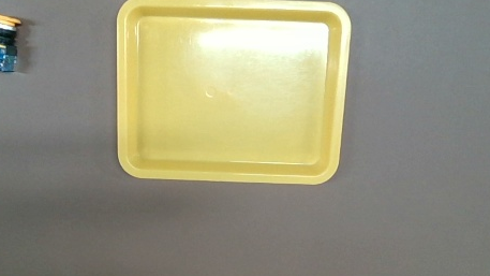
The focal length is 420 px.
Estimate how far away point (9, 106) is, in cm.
64.8
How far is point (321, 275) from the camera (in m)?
0.680
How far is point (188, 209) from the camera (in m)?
0.667
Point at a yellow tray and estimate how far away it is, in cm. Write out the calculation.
Position in the image: (232, 84)
Endpoints: (118, 86), (344, 93)
Span in pixels = sqrt((344 - 118)**2 + (93 - 86)**2) = 226 px
Actual span ~ 33.3 cm
Distance = focal length * actual span / span in pixels = 420 * 33.3 / 226 = 61.9 cm
